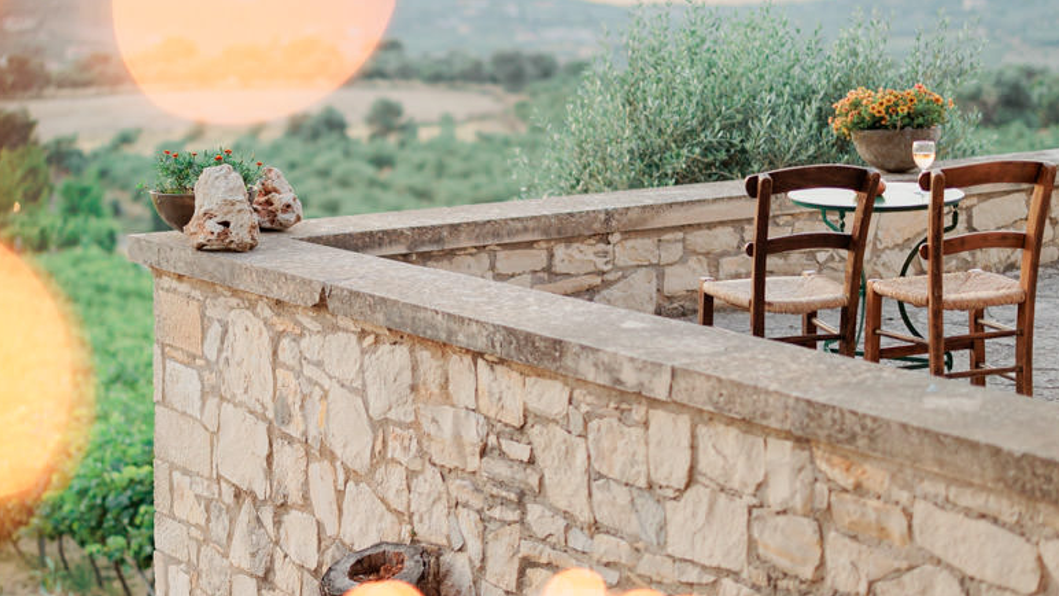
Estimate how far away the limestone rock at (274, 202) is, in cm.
562.1
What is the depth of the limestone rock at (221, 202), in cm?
525.0
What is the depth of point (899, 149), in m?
6.184
